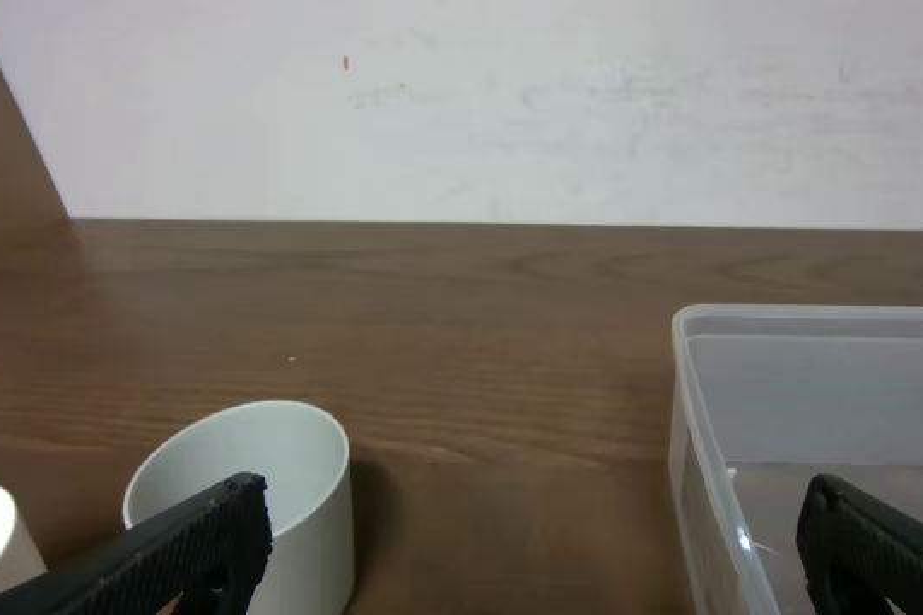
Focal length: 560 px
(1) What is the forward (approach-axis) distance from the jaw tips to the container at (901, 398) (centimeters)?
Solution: 17.8 centimeters
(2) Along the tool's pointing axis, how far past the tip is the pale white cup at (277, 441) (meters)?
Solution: 0.127 meters
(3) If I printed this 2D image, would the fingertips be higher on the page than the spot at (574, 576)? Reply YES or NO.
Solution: YES
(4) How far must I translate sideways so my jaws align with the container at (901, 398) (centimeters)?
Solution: Right 20.5 centimeters
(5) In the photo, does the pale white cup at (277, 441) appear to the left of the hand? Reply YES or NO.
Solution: YES
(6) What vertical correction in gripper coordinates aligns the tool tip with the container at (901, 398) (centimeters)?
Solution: Down 10.3 centimeters
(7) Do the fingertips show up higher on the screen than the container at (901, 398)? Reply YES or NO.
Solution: NO
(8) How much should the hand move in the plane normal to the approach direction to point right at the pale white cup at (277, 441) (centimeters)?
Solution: Left 11.1 centimeters / down 9.0 centimeters
